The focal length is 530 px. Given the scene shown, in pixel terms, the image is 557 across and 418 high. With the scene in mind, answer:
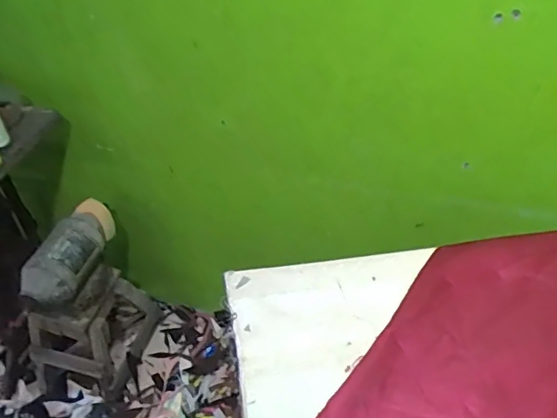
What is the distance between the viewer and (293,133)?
1.105 m

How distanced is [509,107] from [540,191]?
0.667 ft

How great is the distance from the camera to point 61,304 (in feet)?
3.781

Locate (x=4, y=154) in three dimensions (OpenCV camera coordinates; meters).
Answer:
(-0.560, -0.111, 1.078)

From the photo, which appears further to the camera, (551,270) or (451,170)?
(451,170)

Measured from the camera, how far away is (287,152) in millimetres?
1131

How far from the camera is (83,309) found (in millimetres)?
1230

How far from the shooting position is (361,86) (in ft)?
3.287

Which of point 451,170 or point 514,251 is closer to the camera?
point 514,251

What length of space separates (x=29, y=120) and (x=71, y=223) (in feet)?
0.780

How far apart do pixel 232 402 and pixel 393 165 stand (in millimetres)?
766

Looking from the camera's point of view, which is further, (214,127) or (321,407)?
(214,127)

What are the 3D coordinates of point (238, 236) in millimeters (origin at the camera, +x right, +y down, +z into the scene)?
(-100, 67, 1314)

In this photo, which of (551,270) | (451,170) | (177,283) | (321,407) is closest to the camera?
(321,407)

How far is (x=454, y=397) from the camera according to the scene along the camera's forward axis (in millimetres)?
655

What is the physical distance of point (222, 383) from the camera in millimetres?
1442

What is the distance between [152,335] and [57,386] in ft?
0.958

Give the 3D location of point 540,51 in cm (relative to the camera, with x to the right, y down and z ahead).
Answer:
(43.0, -25.9, 86.9)

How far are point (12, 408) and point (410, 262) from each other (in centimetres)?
116.8

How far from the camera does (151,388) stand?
1445mm

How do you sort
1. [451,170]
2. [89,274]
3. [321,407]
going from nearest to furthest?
[321,407] → [451,170] → [89,274]

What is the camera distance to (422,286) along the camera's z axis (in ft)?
2.557

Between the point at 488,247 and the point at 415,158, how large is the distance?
329 mm
